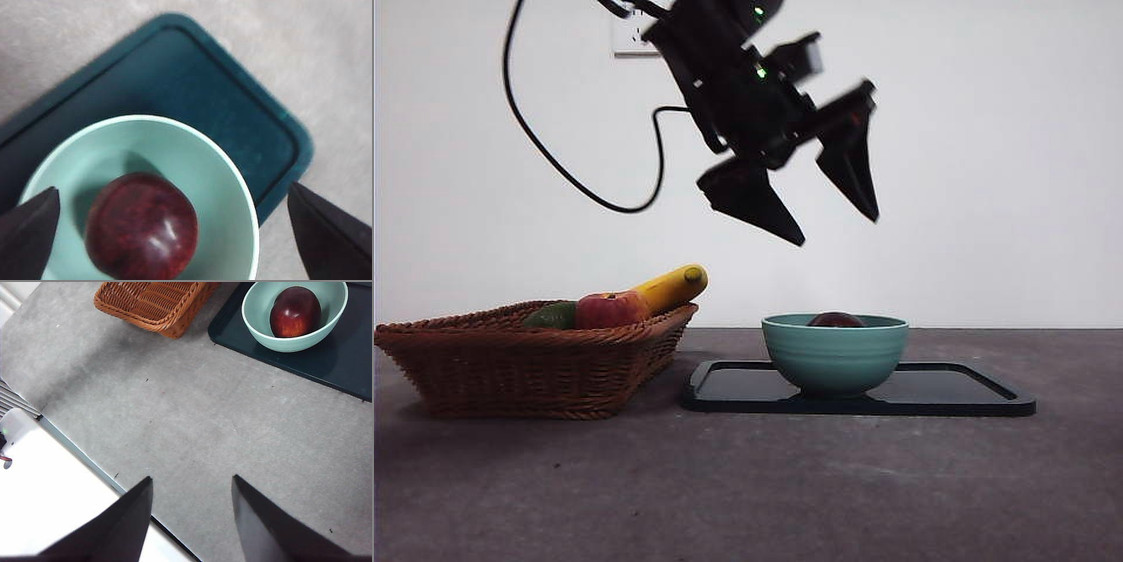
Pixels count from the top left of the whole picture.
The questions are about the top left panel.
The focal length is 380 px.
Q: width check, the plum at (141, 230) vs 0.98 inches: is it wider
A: yes
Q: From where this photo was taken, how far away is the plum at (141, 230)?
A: 19.5 centimeters
